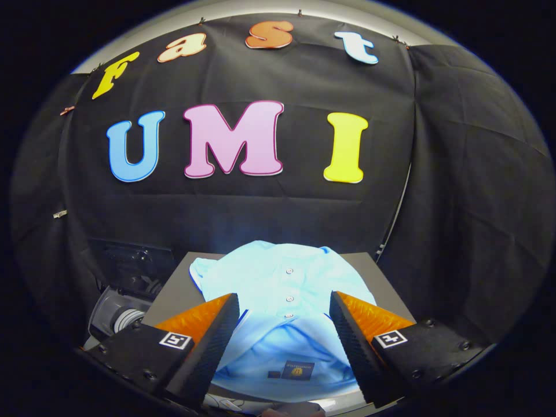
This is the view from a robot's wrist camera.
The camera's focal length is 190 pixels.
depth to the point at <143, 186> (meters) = 0.626
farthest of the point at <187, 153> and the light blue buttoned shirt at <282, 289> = point at <187, 153>
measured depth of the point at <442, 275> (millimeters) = 490
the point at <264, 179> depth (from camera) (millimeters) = 669
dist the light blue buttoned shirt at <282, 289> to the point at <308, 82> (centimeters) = 74.7
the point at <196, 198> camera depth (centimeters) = 66.5
